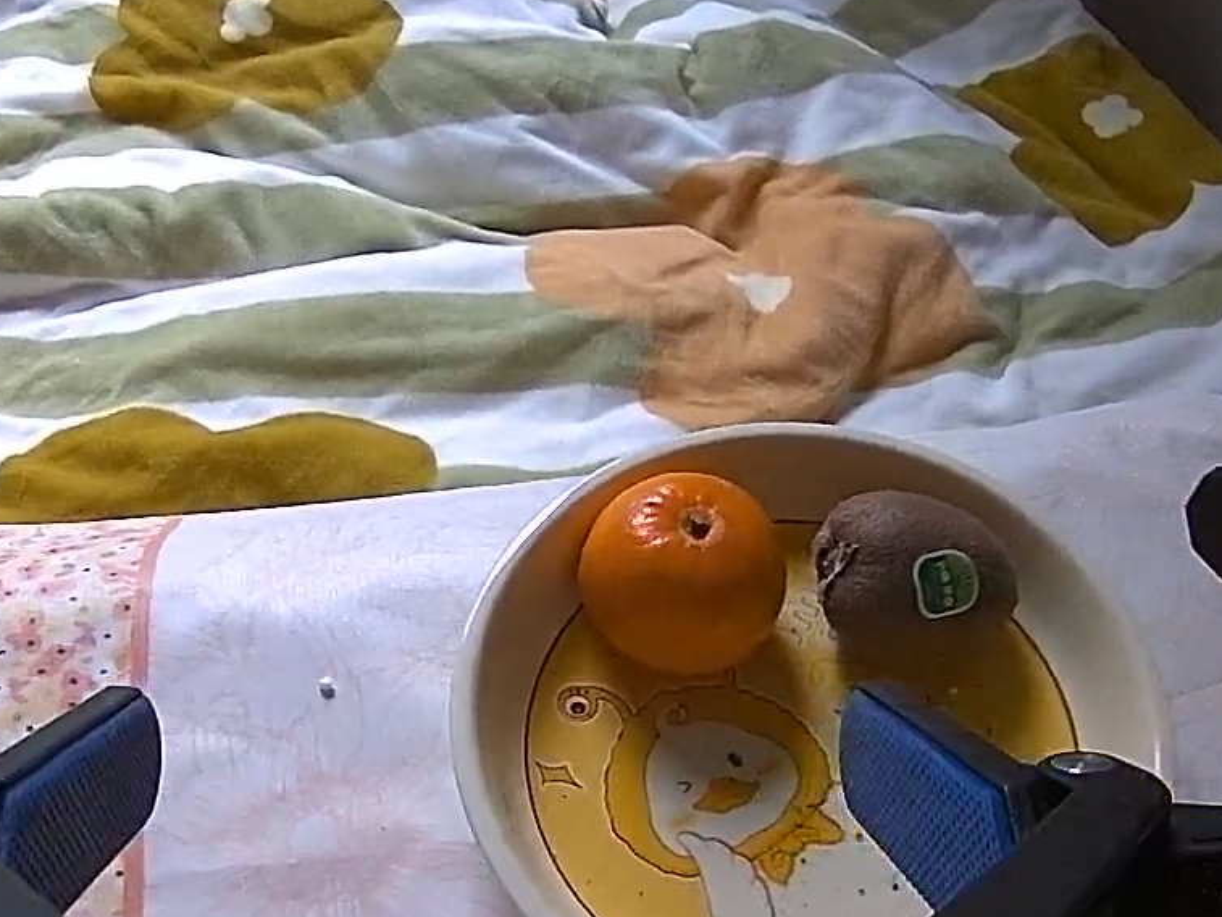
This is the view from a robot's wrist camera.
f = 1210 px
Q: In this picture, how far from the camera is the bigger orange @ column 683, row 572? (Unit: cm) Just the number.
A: 31.5
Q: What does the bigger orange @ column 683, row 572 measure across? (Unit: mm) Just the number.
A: 56
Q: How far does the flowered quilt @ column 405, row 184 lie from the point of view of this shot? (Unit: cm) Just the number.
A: 80.4
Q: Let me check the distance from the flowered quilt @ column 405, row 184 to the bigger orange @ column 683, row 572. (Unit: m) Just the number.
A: 0.541
